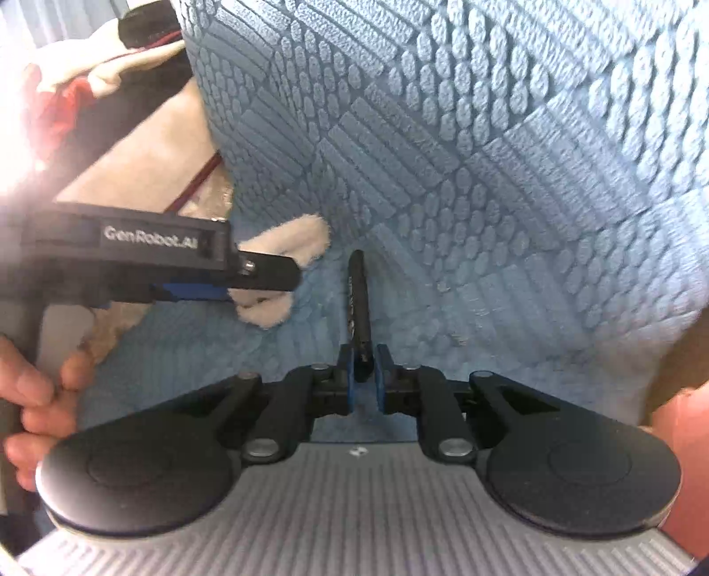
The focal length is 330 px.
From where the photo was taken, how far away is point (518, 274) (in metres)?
0.120

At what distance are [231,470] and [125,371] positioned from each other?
263 millimetres

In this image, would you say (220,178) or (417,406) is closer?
(417,406)

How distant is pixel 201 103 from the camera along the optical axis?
20.0 cm

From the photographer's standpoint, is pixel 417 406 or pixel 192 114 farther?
pixel 192 114

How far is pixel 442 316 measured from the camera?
0.166m

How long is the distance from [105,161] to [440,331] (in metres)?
0.255

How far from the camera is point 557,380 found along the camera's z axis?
0.139m

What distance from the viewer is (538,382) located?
0.148 meters

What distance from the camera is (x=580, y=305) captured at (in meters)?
0.109

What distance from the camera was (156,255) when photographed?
116mm

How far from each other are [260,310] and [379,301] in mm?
76

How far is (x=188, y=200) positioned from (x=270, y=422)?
8.62 inches

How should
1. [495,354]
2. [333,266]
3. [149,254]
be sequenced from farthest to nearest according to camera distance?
[333,266], [495,354], [149,254]

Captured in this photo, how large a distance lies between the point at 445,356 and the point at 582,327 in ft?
0.263

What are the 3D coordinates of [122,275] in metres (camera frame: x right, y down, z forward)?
(-0.098, -0.001, 0.110)

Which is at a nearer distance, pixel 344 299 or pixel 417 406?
pixel 417 406

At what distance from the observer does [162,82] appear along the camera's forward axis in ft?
0.609

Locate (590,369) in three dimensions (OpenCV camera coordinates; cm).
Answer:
(10.9, 4.4, 12.3)

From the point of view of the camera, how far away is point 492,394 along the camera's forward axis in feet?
0.244

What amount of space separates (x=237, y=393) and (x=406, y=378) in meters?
0.049

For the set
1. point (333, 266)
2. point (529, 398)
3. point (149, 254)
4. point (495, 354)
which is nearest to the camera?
point (529, 398)

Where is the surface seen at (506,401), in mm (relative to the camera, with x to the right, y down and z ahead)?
(36, 30, 70)
